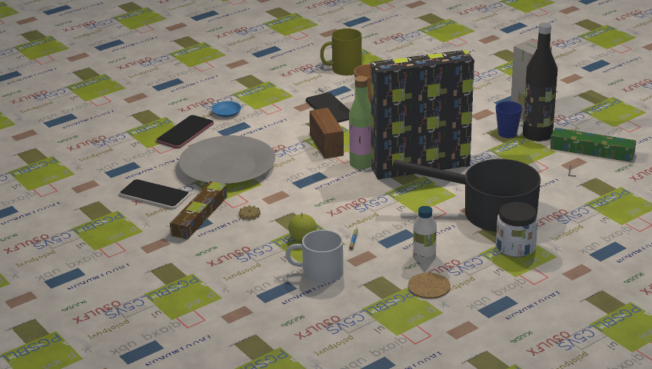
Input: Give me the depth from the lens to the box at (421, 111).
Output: 10.4 ft
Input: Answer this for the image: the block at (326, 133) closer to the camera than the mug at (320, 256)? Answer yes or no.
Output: no
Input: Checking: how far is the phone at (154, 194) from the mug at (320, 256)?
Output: 1.8 ft
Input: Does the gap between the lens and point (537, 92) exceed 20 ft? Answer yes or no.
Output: no
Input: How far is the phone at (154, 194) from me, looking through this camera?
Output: 10.5 ft
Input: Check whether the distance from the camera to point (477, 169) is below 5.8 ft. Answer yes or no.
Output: no
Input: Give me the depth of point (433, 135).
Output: 10.6 ft
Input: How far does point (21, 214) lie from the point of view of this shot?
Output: 10.3 ft
